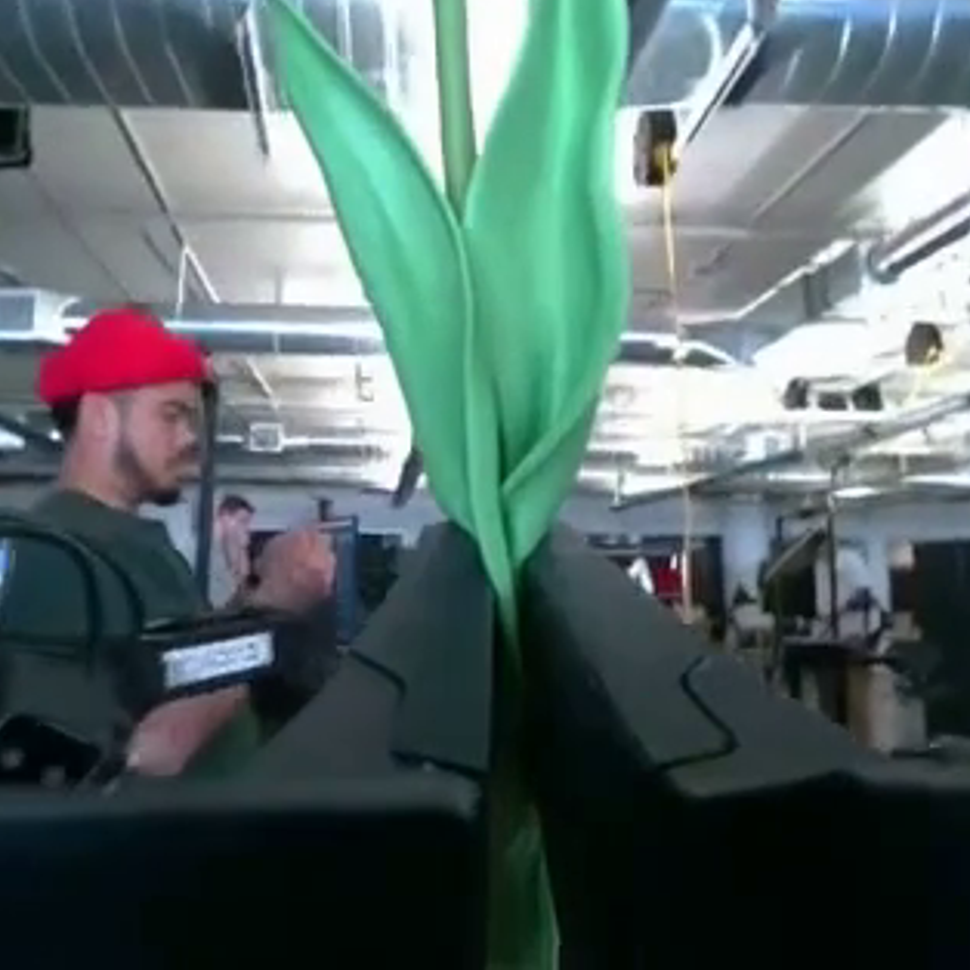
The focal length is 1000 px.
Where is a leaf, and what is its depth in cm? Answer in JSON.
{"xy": [542, 217], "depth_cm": 10.0}
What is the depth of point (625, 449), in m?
5.339
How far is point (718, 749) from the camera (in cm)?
6.0
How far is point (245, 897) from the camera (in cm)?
3.4
